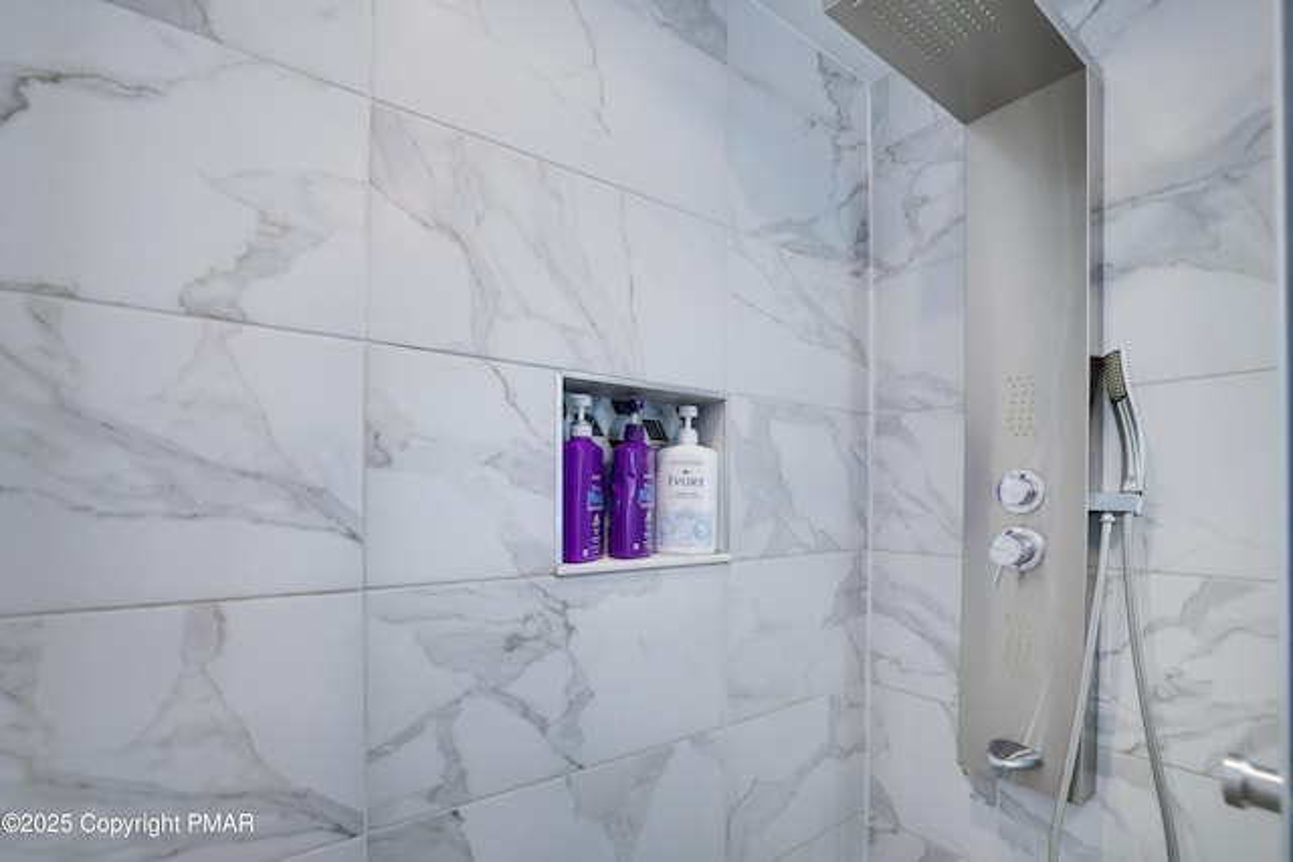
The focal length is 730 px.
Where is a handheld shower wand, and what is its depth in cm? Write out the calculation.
Pixel: (1126, 424)
Edges: (1114, 352), (1140, 493)
Size in pixels = √((1140 - 1114)² + (493 - 352)²) = 143 px
True size ≈ 20.6 cm
Depth = focal length · true size / size in pixels = 730 · 20.6 / 143 = 105.2 cm
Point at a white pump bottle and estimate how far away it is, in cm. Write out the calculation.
Pixel: (687, 493)
Edges: (685, 552), (687, 404)
Size in pixels = √((687 - 685)² + (552 - 404)²) = 148 px
True size ≈ 23.5 cm
Depth = focal length · true size / size in pixels = 730 · 23.5 / 148 = 115.9 cm
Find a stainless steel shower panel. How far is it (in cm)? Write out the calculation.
Pixel: (1027, 420)
Edges: (1021, 778), (1033, 93)
Size in pixels = √((1033 - 1021)² + (778 - 93)²) = 685 px
True size ≈ 105.8 cm
Depth = focal length · true size / size in pixels = 730 · 105.8 / 685 = 112.8 cm
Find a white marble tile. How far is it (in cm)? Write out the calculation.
Pixel: (534, 679)
Edges: (368, 723), (720, 630)
Size in pixels = √((720 - 368)² + (723 - 630)²) = 364 px
True size ≈ 48.5 cm
Depth = focal length · true size / size in pixels = 730 · 48.5 / 364 = 97.3 cm
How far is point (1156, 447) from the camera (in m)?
1.052
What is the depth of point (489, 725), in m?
0.944
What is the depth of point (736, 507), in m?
1.214
